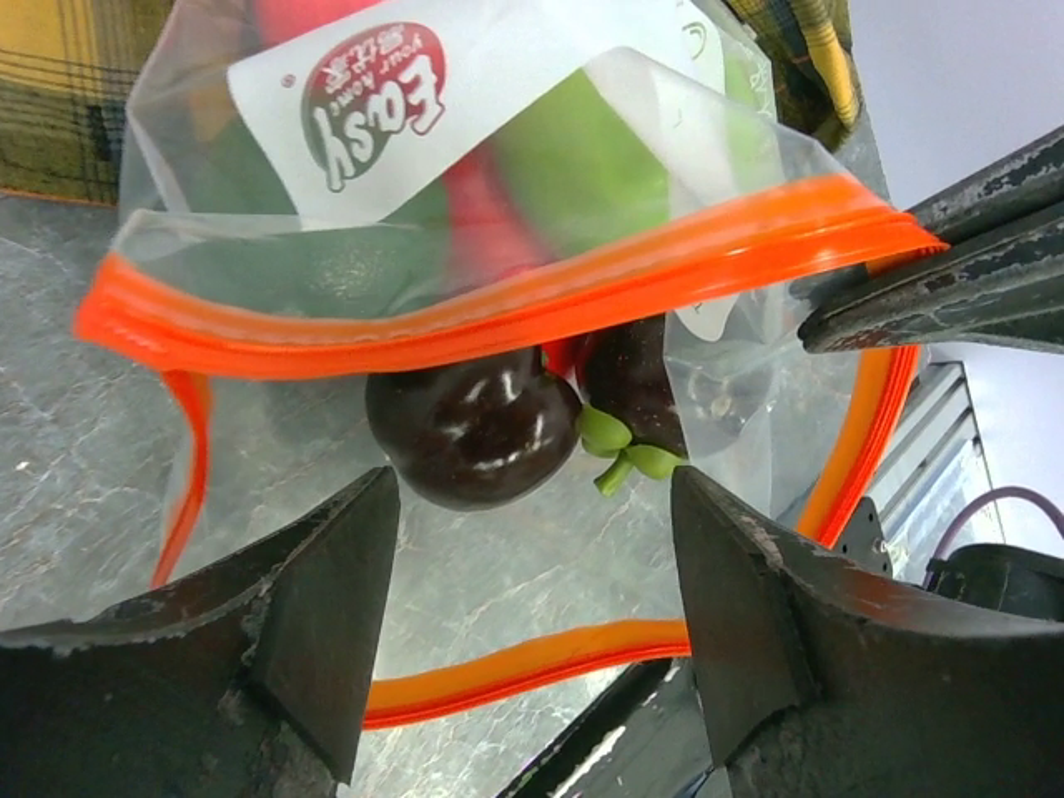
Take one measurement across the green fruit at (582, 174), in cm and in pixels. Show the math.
Real span ≈ 1.8 cm
Edge pixels: (527, 218), (634, 135)
Span in the image = √((634 − 527)² + (218 − 135)²) = 135 px
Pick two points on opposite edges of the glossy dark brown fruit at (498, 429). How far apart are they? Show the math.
Real span ≈ 5.8 cm
Edge pixels: (385, 449), (577, 416)
Span in the image = √((577 − 385)² + (449 − 416)²) = 195 px
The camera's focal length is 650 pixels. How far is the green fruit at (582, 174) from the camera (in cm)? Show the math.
Depth = focal length × real span ÷ span in the image = 650 × 1.8 ÷ 135 = 8.7 cm
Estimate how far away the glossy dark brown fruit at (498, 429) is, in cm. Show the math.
Depth = focal length × real span ÷ span in the image = 650 × 5.8 ÷ 195 = 19.3 cm
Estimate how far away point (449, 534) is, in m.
0.262
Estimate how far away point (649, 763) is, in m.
0.319
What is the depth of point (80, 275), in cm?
19.3
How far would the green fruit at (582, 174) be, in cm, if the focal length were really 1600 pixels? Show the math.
Depth = focal length × real span ÷ span in the image = 1600 × 1.8 ÷ 135 = 21.3 cm
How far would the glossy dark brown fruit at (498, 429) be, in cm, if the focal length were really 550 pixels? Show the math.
Depth = focal length × real span ÷ span in the image = 550 × 5.8 ÷ 195 = 16.4 cm
